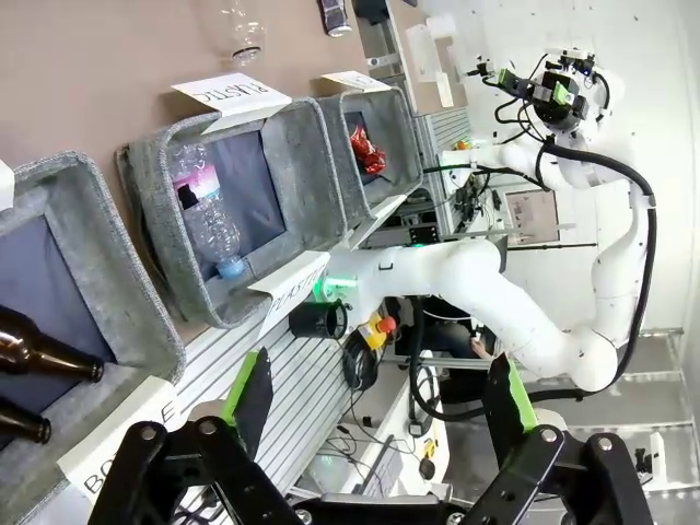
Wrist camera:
(1) How far is the spot at (201, 306) to the spot at (354, 313) in centimeters? Round it. Write numbers in words.
Solution: fifty-eight centimetres
(2) How far back from the lens is the spot at (621, 113) in centimeters? Round it. Write numbers in words.
Solution: two hundred fifty-one centimetres
(3) What's the depth of the spot at (201, 306) in this frame in centimeters? Round it. Write numbers in words.
Solution: thirty-nine centimetres
(4) From where this photo was taken, how far away is the spot at (354, 313) in centimeters? Round it. Write numbers in words.
Solution: ninety-five centimetres
(5) Tell me the distance from the viewpoint to the spot at (500, 33). Use centimeters. Round it. Write numbers in words.
Solution: two hundred sixty-nine centimetres
